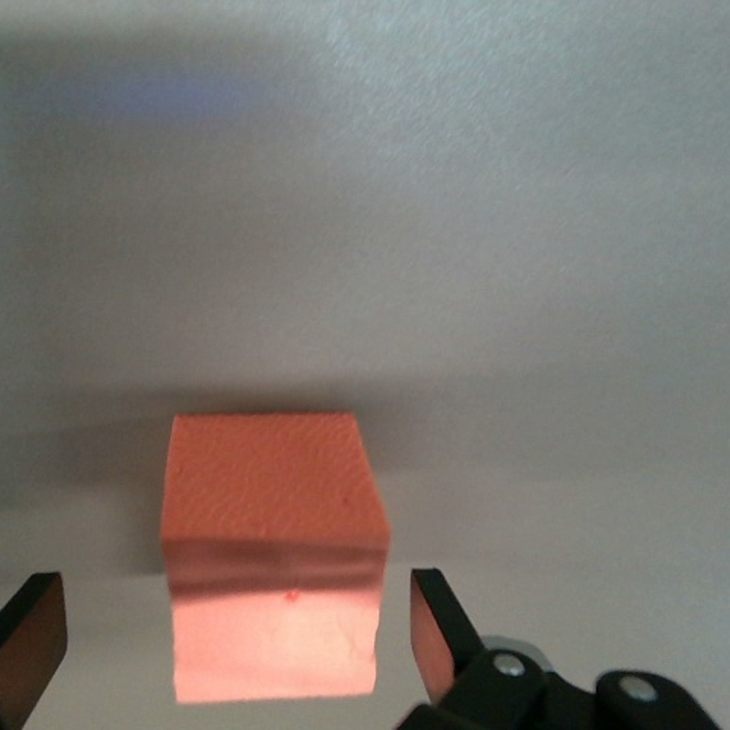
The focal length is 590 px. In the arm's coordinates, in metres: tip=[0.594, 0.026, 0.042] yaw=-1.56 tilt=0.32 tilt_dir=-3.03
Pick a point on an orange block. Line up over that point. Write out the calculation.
Orange block: pixel (271, 557)
Where the gripper would land: (238, 581)
Offset right in the picture ≈ 0.009 m
Offset up in the picture ≈ 0.019 m
Picture right, in the arm's axes = (cos(yaw), sin(yaw)) = (cos(-1.56), sin(-1.56)) = (0.011, -1.000)
Picture up, in the arm's axes = (-sin(yaw), cos(yaw)) = (1.000, 0.011)
Move = offset right × picture right + offset up × picture up = 0.009 × (0.011, -1.000) + 0.019 × (1.000, 0.011) = (0.019, -0.009) m
Goal = tip + move = (0.594, 0.026) + (0.019, -0.009) = (0.613, 0.017) m
Distance to move = √(0.019² + (-0.009)²) = 0.021 m
Already lined up (within 0.02 m)? 0.021 ≥ 0.02, so no
